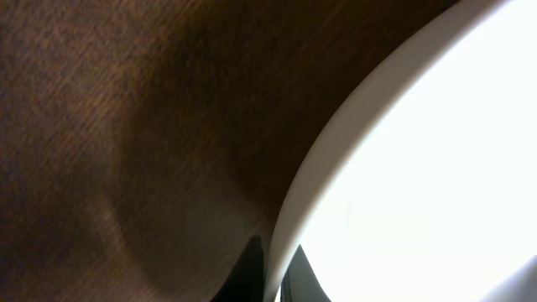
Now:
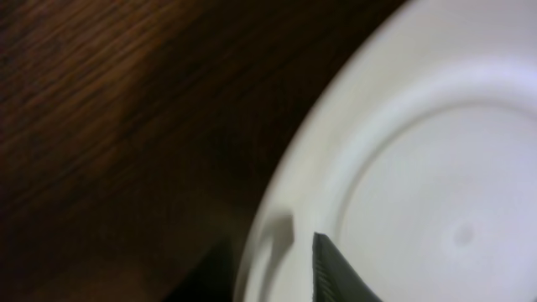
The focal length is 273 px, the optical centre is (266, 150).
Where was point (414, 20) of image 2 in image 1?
out of view
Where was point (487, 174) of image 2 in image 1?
out of view
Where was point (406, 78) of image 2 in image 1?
out of view
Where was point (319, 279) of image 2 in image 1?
on the gripper
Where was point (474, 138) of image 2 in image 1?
out of view
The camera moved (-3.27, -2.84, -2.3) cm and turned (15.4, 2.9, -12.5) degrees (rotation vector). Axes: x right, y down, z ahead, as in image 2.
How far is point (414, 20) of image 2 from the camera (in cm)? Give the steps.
Same point in image 1: out of view, so can't triangulate
Depth: about 9.7 cm
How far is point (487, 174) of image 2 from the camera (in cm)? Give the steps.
Same point in image 1: out of view, so can't triangulate
Depth: about 10.8 cm
